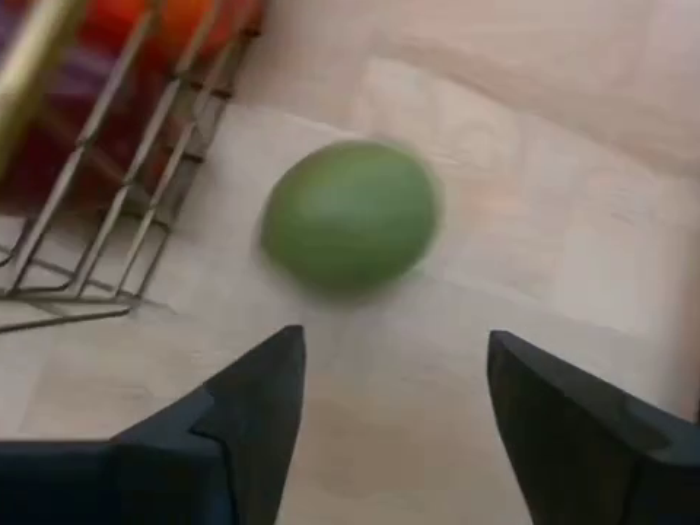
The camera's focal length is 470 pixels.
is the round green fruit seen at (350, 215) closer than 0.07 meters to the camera No.
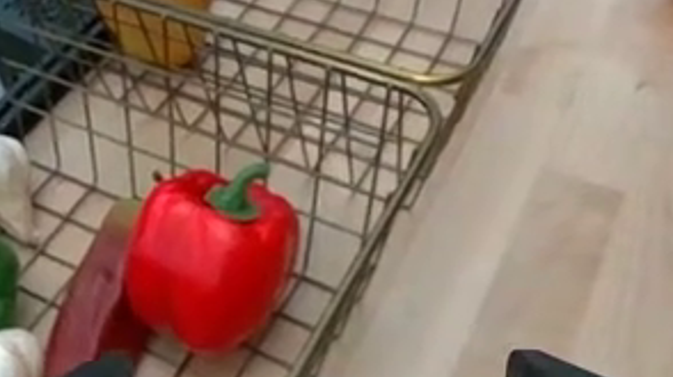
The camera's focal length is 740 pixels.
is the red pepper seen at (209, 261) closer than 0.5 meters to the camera Yes.
